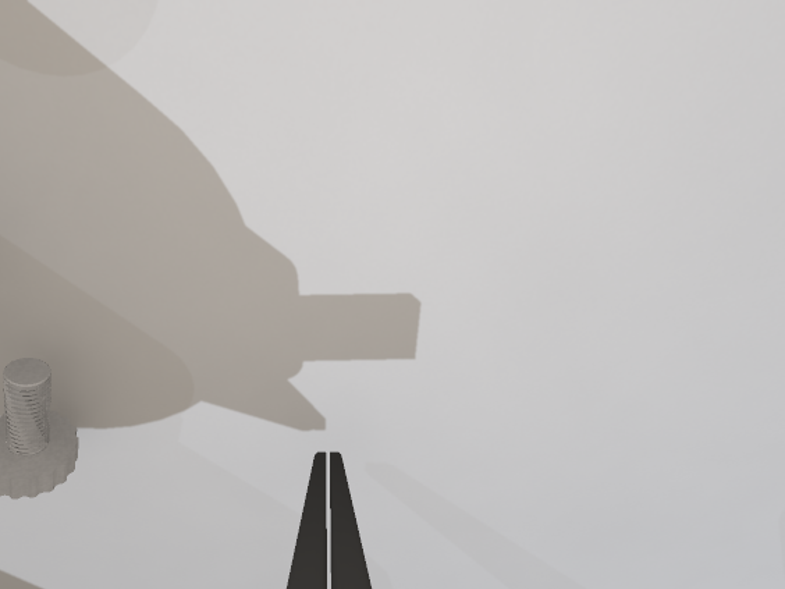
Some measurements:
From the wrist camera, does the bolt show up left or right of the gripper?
Left.
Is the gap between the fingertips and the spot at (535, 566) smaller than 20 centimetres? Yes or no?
Yes.
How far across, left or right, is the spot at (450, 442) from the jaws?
3.0 centimetres right.
